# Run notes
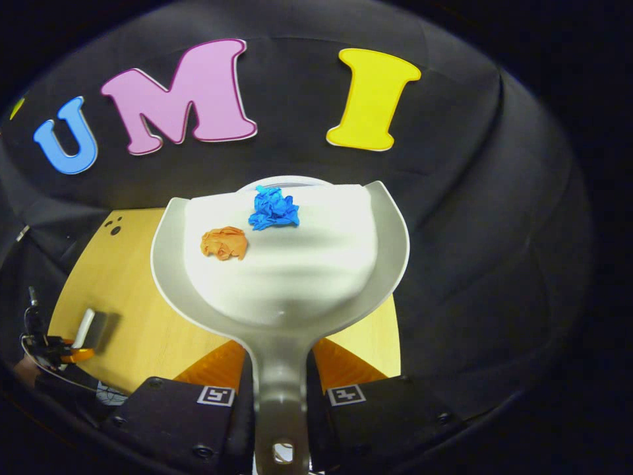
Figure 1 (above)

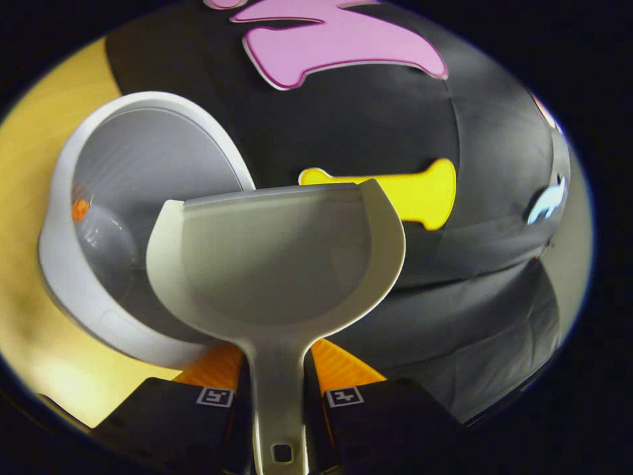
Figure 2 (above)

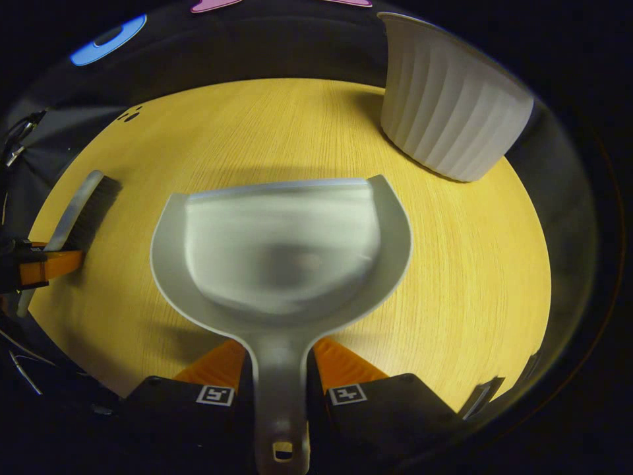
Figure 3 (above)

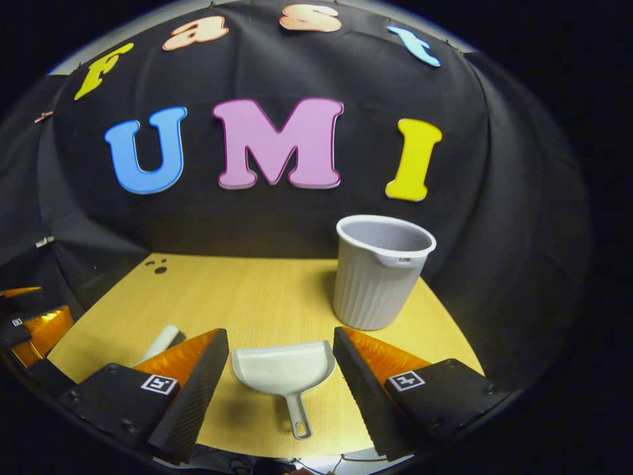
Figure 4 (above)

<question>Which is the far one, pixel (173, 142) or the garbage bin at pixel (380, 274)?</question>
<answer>pixel (173, 142)</answer>
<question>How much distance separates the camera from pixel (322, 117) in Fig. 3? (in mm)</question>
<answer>approx. 267 mm</answer>
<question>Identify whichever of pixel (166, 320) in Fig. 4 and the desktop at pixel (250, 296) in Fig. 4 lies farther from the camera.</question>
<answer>the desktop at pixel (250, 296) in Fig. 4</answer>
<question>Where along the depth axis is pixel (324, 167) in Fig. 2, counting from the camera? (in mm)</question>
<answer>approx. 324 mm</answer>
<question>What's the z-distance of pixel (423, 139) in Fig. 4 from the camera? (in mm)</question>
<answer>approx. 468 mm</answer>
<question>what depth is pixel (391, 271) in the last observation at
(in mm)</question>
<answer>approx. 314 mm</answer>
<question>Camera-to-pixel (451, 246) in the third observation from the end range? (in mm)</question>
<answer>approx. 433 mm</answer>
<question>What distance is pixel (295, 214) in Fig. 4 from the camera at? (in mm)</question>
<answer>approx. 555 mm</answer>
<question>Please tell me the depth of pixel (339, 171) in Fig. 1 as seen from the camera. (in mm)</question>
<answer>approx. 496 mm</answer>
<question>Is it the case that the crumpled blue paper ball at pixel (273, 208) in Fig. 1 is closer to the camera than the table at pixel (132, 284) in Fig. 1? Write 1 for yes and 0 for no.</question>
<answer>1</answer>
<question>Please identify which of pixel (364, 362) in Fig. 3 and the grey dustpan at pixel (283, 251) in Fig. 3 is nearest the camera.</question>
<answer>pixel (364, 362) in Fig. 3</answer>
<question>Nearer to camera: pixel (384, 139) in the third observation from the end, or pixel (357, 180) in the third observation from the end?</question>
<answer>pixel (384, 139) in the third observation from the end</answer>
